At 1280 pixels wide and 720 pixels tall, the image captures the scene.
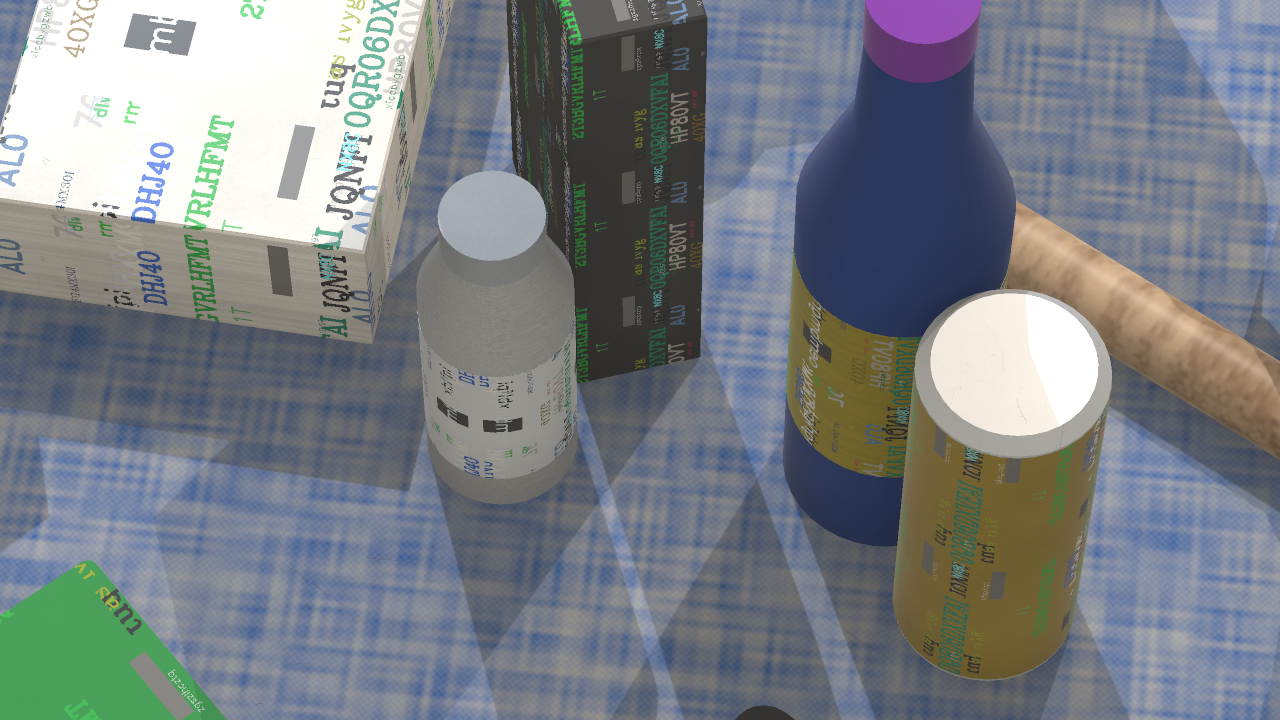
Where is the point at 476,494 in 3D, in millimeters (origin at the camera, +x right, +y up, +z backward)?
(-48, -40, -1388)

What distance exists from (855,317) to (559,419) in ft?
0.40

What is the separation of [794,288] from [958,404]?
0.08 m

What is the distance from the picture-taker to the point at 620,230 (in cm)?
134.7

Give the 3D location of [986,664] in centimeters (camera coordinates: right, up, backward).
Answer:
(9.9, -8.7, -134.6)

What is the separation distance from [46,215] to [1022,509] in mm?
313

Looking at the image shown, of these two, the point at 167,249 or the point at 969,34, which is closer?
the point at 969,34

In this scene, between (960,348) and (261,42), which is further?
(261,42)

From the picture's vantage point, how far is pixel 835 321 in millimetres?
1290

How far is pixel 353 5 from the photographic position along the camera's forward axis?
142.3 cm

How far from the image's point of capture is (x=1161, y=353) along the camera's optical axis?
1393mm

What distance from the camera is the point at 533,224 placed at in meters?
1.30

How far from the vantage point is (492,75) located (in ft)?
4.83

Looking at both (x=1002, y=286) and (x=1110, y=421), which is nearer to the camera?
(x=1002, y=286)

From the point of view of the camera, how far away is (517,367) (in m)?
1.33

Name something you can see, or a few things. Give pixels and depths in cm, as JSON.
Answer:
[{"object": "can", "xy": [999, 482], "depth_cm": 125.9}, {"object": "box", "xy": [617, 166], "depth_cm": 131.9}]

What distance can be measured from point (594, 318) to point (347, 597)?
4.30 inches

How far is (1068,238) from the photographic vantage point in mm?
1412
